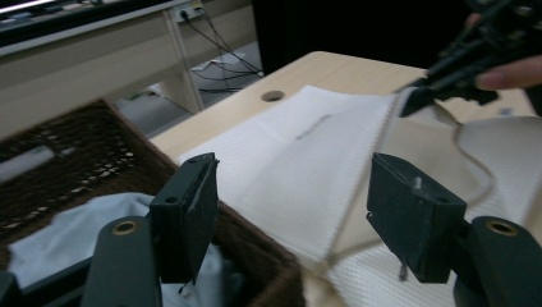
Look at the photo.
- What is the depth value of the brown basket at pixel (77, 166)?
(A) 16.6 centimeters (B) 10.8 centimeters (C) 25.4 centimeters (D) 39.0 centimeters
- D
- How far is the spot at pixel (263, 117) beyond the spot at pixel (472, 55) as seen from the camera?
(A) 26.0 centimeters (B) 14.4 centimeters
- A
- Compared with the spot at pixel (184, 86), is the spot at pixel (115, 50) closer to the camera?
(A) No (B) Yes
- B
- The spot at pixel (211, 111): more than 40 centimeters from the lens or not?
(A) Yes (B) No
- A
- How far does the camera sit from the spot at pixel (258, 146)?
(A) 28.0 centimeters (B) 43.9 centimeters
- B
